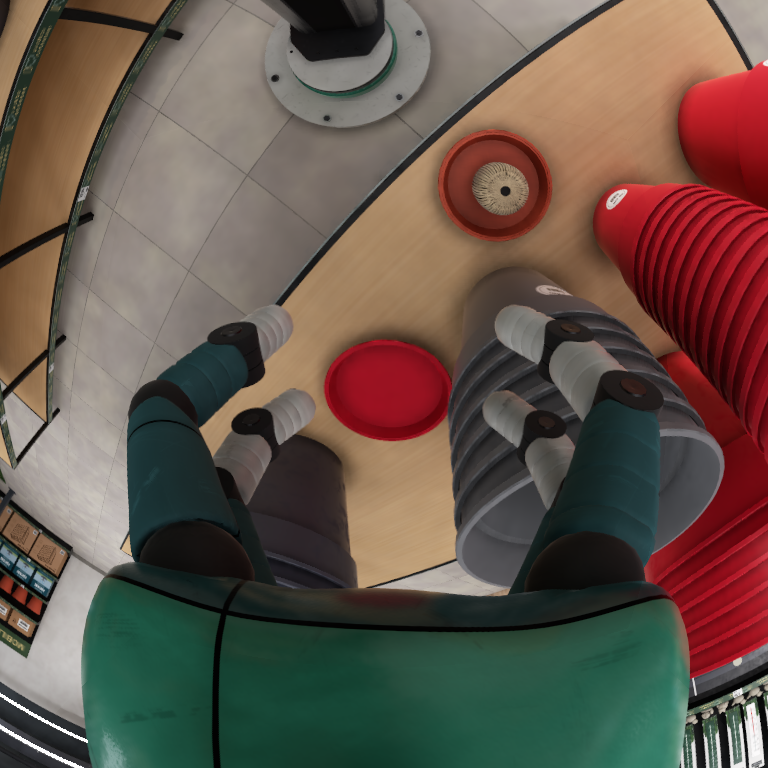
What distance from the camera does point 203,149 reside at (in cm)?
92.3

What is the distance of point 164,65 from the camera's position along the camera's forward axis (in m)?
0.712

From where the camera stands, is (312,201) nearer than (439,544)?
Yes

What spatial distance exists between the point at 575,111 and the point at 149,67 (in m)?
1.329

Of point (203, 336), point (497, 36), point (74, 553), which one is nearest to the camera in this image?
point (497, 36)

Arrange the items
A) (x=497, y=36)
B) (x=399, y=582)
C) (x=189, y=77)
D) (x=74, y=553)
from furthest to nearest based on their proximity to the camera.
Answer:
1. (x=74, y=553)
2. (x=399, y=582)
3. (x=189, y=77)
4. (x=497, y=36)

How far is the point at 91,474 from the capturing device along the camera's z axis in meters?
2.318

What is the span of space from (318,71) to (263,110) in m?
0.267

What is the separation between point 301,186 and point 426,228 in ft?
2.282

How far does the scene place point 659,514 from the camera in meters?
0.311

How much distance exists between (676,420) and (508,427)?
0.183m

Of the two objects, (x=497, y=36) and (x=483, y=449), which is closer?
(x=483, y=449)

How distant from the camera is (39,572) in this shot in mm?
3518

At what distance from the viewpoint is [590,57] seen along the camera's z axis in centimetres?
31.7

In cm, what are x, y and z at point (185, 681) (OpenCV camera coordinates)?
(-1.9, 2.8, 2.2)

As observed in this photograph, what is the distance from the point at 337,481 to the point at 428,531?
0.443 meters

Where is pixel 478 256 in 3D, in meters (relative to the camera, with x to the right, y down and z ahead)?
(0.154, -0.208, 0.550)

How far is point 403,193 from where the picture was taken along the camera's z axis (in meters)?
0.498

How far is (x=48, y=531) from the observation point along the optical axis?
404.3 cm

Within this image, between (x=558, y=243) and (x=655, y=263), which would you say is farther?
(x=558, y=243)

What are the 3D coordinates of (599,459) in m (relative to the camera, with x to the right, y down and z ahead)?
(0.038, 0.013, 0.055)

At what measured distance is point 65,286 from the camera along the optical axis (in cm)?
125.2

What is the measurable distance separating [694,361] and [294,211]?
113.3 centimetres
